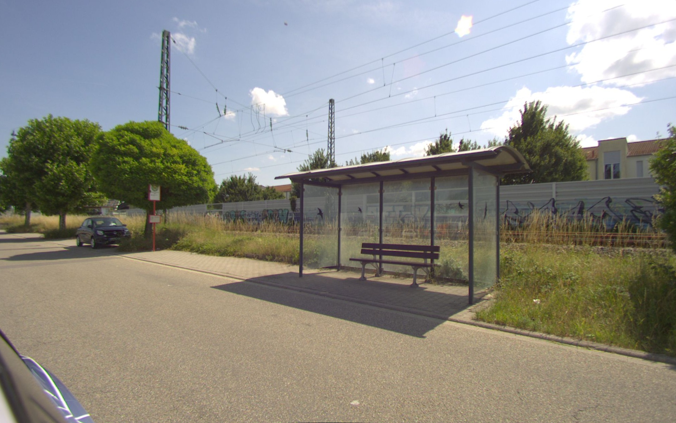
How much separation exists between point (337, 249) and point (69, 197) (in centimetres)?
2522

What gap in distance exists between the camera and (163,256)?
13.7m

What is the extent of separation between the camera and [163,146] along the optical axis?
15807 mm

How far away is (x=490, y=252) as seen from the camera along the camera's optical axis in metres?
7.52

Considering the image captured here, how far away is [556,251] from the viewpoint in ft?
25.0

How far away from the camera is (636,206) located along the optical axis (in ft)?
63.8

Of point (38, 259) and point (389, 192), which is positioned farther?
point (38, 259)

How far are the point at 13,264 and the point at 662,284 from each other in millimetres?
17490

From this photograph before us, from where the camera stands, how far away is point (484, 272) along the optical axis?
718 centimetres

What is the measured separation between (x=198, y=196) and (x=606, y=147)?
37.8m

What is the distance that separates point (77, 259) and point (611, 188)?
88.0 feet

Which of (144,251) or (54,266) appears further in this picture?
(144,251)

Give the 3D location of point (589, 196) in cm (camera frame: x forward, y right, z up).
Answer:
(2084, 1526, 81)

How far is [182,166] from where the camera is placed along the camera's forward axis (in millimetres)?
15894

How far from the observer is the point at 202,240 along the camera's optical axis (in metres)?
15.7

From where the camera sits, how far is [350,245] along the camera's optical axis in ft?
33.3

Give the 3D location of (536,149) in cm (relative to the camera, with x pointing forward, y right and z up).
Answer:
(2417, 1401, 407)

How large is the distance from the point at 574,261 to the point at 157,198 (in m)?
15.5

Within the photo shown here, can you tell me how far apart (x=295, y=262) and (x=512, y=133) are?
23104 mm

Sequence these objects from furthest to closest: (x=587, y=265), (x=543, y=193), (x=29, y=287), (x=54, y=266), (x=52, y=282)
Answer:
1. (x=543, y=193)
2. (x=54, y=266)
3. (x=52, y=282)
4. (x=29, y=287)
5. (x=587, y=265)

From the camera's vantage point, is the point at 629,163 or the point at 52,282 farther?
the point at 629,163

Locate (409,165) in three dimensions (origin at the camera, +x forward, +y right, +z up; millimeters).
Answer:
(6552, 1427, 809)

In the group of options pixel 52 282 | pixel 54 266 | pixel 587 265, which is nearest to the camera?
pixel 587 265
